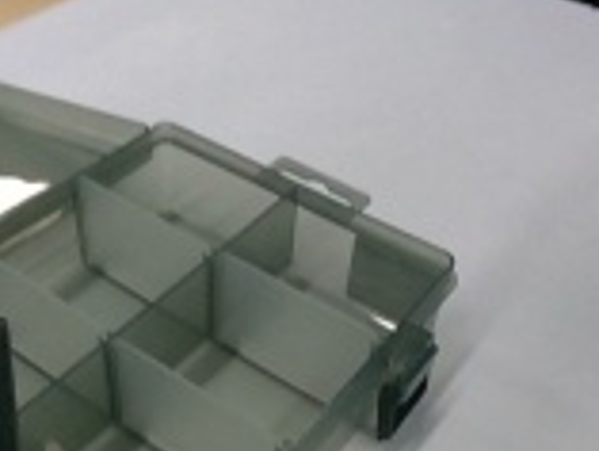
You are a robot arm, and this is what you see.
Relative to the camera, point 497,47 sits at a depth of 48.3 cm.
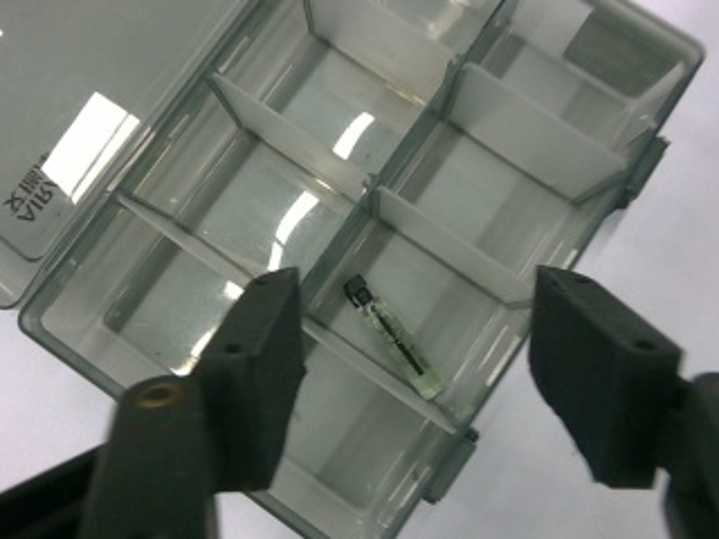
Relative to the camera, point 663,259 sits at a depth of 18.4 cm.
